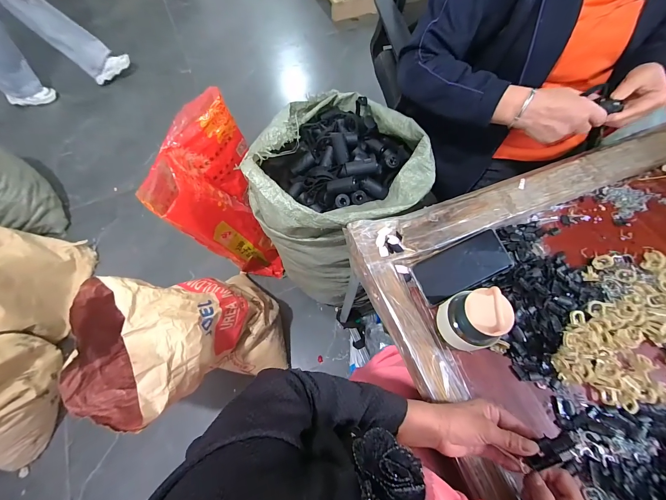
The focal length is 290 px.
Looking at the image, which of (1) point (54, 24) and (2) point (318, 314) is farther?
(1) point (54, 24)

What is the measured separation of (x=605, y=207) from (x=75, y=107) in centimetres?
255.9

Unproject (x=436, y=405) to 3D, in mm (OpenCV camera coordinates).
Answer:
(125, 188, 348)

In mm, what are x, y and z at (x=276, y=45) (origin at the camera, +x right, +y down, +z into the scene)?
(-386, -1398, 1964)

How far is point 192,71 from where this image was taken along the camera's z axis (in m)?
1.73

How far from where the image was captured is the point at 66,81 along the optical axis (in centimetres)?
169.2

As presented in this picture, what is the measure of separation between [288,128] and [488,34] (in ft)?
1.36

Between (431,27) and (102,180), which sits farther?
(102,180)

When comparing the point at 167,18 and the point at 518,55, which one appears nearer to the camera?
the point at 518,55

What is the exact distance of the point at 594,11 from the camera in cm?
48.0

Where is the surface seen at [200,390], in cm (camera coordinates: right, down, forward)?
(-53.4, 56.5, 115.6)

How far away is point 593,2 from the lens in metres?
0.47

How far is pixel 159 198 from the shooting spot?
70.6 cm

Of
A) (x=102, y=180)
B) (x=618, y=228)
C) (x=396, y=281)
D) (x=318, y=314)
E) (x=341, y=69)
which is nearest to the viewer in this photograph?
(x=396, y=281)

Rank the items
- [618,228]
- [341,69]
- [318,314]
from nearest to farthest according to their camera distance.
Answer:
[618,228]
[318,314]
[341,69]

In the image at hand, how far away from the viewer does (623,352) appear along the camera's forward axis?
1.446 feet

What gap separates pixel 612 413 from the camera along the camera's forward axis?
401 mm

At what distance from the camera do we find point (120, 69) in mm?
1653

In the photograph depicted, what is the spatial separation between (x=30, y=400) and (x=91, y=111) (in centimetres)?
173.0

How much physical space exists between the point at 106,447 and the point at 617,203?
1.57 meters

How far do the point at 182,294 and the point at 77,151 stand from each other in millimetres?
1395

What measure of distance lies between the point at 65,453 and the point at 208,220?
38.24 inches

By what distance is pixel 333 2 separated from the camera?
6.209 feet
